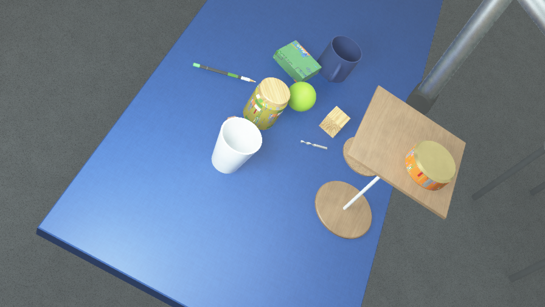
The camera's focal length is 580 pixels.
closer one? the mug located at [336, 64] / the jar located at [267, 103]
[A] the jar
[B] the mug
A
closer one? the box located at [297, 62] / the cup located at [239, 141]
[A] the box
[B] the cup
B
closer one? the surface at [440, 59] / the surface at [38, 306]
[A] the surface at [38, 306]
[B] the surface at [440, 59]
B
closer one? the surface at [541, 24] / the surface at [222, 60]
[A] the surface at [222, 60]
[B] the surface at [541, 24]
B
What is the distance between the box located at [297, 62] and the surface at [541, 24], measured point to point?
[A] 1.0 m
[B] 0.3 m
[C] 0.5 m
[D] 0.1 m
C
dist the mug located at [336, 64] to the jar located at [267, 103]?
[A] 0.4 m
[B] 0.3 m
B
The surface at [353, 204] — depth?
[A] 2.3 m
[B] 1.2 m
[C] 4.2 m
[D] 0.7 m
B
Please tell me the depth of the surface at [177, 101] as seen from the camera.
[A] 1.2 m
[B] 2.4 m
A
